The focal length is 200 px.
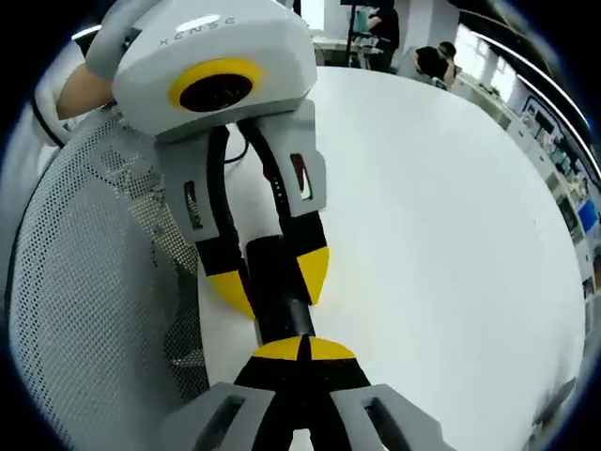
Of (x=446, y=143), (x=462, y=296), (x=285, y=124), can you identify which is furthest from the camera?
(x=446, y=143)

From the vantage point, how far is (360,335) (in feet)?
0.445

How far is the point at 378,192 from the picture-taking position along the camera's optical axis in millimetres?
200

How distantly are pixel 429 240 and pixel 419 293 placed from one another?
0.060m

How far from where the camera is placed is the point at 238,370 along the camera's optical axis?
0.402ft

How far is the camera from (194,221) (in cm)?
10.5

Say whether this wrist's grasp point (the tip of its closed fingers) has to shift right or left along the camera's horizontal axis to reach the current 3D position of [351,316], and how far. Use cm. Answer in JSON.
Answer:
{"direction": "right", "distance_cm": 2.7}

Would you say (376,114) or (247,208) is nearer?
(247,208)

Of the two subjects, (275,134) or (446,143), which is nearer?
(275,134)

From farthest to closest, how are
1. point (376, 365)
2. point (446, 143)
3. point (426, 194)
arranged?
point (446, 143) → point (426, 194) → point (376, 365)

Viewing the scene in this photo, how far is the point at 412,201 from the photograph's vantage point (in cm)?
19.5

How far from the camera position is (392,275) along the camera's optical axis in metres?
0.157

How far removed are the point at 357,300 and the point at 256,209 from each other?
125mm

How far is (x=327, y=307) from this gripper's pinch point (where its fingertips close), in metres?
0.021

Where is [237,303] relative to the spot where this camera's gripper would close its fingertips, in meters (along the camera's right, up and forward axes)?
(-0.057, 0.011, 0.001)

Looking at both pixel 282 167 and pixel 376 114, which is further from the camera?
pixel 376 114

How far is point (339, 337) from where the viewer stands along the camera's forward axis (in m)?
0.136

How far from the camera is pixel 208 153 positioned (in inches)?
3.53

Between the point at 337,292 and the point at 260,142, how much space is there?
12.1 cm

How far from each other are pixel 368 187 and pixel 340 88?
331mm

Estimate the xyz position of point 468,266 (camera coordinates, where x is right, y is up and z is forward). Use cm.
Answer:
(17.9, -2.8, 15.8)

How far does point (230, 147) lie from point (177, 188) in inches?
7.16

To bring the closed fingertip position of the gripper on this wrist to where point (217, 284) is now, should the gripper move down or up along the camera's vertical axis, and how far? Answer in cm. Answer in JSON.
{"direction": "up", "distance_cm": 2.6}

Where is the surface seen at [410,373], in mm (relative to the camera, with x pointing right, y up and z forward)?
(88, -109, 117)

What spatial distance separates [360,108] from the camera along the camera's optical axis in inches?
11.84

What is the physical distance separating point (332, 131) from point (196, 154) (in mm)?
227

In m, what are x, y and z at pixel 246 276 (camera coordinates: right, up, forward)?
(-0.040, -0.026, 0.136)
